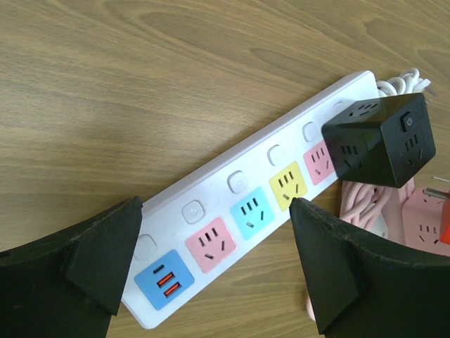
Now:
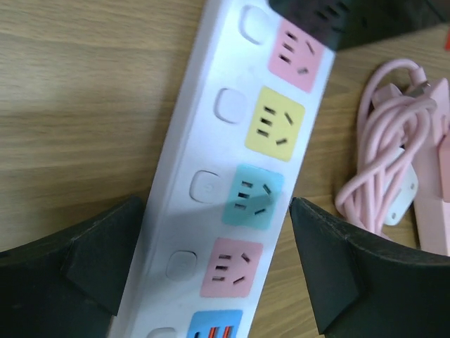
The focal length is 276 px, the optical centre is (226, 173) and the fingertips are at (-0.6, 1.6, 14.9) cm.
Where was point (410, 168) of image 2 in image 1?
[382, 219]
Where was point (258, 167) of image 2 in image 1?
[266, 198]
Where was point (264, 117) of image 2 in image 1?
[286, 176]
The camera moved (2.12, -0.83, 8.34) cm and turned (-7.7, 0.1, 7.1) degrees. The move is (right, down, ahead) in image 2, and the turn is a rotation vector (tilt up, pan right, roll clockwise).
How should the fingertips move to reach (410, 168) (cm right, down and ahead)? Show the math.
Match in image 1: (382, 219)
Lens distortion: small
Corrected for the turn = (382, 219) rotated by (7.7, -0.1, -7.1) degrees = (382, 162)
Parallax in x = 382 - 410 = -28 px
Pixels from centre = 382 - 226 = 156 px
Depth = (focal length * move right - pixels from centre * move ahead) / parallax = (276 * 2.12 - 156 * 8.34) / (-28) = (585.12 - 1301.04) / (-28) = -715.92 / (-28) = 25.6 cm
Right of the camera: about 17.3 cm
Down from the camera: about -0.4 cm
Offset = (right, down, depth) - fingertips = (17.3, -0.4, 25.6) - (-0.6, 1.6, 14.9) = (17.9, -2.0, 10.7) cm
Is that point where the fingertips would close? no
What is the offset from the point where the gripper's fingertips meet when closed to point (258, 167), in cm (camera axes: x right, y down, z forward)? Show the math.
Match in image 1: (266, 198)
Lens distortion: too large to triangulate
Depth by eye: about 14.8 cm
Right of the camera = (x - centre x) * depth / focal length = (258 - 226) * 14.8 / 276 = 1.7 cm
Down from the camera = (y - centre y) * depth / focal length = (167 - 173) * 14.8 / 276 = -0.3 cm
Offset = (right, down, depth) - fingertips = (1.7, -0.3, 14.8) - (-0.6, 1.6, 14.9) = (2.3, -1.9, -0.1) cm
Is that point where the fingertips would close? maybe
